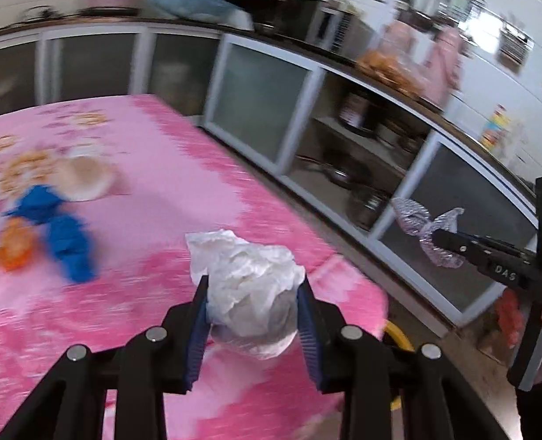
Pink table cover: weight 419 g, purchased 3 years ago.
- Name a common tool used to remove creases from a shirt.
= A clothes iron
- closer one? the spot at (x=266, y=369) / the spot at (x=346, y=304)
= spot at (x=266, y=369)
- Which is the more faraway one, the crumpled white paper ball at (x=248, y=269) or the spot at (x=175, y=288)?
= spot at (x=175, y=288)
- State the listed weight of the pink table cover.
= 419 g
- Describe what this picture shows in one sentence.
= A black gripper holds a crumpled white item over a table with a pink patterned cover, while another gripper on the right holds a crumpled greyish item near glass-fronted kitchen cabinets.
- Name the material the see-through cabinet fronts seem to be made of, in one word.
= Glass
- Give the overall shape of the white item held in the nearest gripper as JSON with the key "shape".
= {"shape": "irregular, crumpled"}
- distance camera the spot at (x=370, y=223)
Measure in inches. Leave out the unit.
= 45.9
